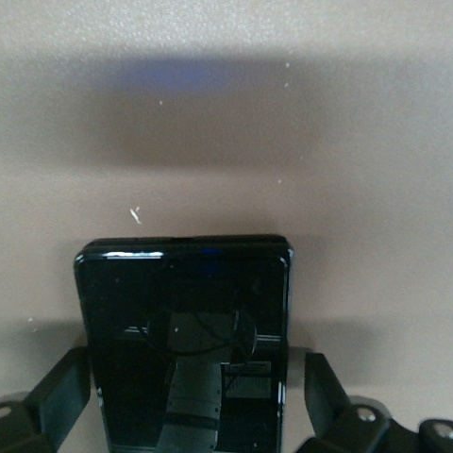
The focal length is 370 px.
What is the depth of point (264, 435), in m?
0.142
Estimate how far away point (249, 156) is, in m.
0.113
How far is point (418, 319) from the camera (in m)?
0.138
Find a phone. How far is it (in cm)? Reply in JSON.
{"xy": [186, 313], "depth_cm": 12.3}
